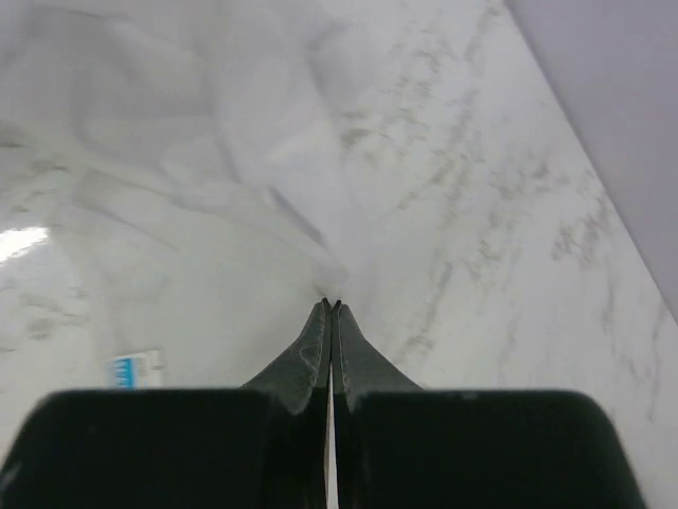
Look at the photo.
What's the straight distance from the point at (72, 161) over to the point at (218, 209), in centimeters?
The estimated distance from the point at (218, 209) to the point at (72, 161) is 9.4 cm.

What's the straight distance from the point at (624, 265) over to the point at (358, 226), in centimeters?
The estimated distance from the point at (358, 226) to the point at (624, 265) is 37.0 cm.

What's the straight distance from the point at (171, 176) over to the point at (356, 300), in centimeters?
The estimated distance from the point at (356, 300) to the point at (171, 176) is 16.7 cm.

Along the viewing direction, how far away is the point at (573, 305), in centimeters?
From where the picture was taken, the point at (573, 305) is about 45.0 cm away.

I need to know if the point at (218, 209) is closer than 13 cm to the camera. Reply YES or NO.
NO

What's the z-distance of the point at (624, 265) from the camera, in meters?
The range from the camera to the point at (624, 265) is 0.500 m.

